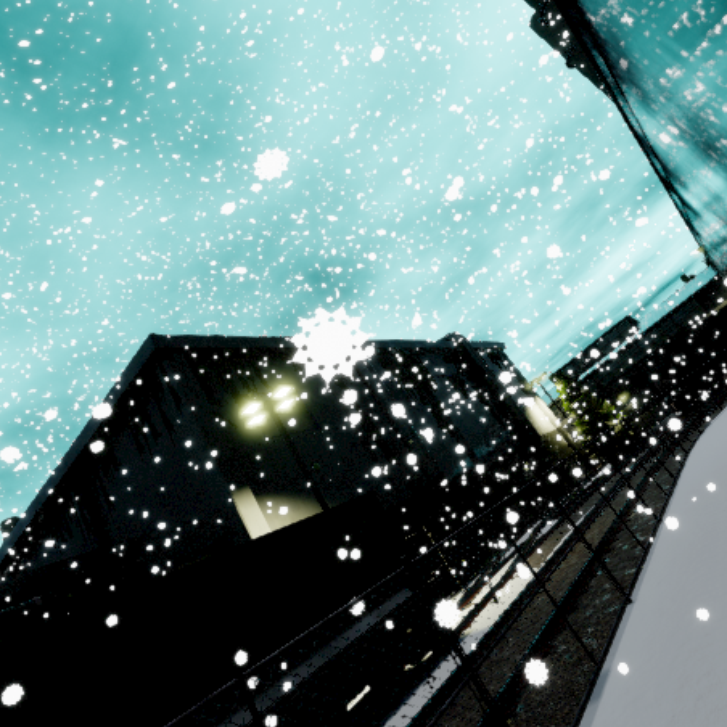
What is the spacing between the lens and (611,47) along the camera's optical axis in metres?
2.34

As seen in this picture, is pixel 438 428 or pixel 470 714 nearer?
pixel 470 714

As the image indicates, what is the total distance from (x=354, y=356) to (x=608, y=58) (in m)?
2.51

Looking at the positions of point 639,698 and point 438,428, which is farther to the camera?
point 438,428

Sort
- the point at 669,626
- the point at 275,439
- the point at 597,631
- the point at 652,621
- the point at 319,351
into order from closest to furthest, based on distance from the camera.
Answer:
the point at 319,351 → the point at 669,626 → the point at 652,621 → the point at 597,631 → the point at 275,439

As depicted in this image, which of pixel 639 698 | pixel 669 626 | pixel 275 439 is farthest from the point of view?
pixel 275 439

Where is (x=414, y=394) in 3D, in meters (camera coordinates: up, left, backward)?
(-2.17, -3.64, -36.79)

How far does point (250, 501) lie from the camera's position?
21005 millimetres

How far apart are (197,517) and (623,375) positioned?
44.4m

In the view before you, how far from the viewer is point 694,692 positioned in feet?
15.8

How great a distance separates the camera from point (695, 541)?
8.29m

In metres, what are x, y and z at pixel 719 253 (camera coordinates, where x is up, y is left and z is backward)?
(1.60, -5.16, -7.17)

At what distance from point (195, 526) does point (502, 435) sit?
2717cm

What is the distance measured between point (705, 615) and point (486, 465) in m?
32.6

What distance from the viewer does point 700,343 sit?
3421 cm

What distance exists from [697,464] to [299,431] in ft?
56.9

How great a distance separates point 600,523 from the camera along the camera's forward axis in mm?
15186

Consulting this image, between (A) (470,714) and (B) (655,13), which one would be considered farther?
(A) (470,714)

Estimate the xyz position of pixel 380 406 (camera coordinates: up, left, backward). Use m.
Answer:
(-2.45, -1.02, -30.51)

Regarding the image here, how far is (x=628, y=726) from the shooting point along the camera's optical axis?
4819 mm

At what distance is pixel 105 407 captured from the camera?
5.17 m

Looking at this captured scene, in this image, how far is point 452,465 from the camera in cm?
3404

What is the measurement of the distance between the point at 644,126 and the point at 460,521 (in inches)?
1157
